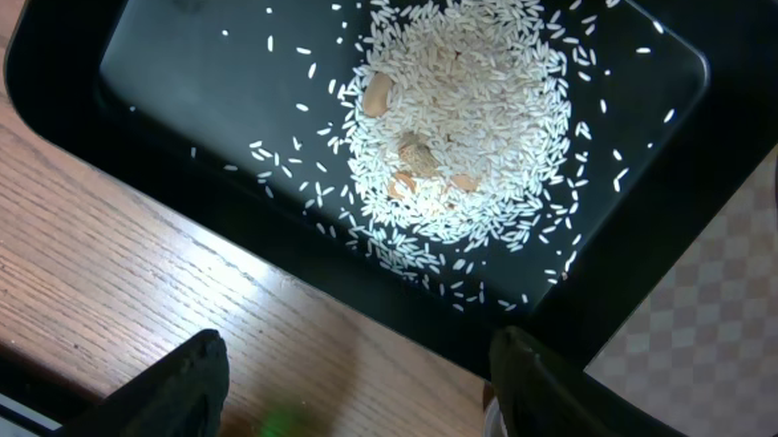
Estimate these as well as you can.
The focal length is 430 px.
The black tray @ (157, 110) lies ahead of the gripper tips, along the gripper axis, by 128mm.
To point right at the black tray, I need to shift 93mm to the left and 21mm up.
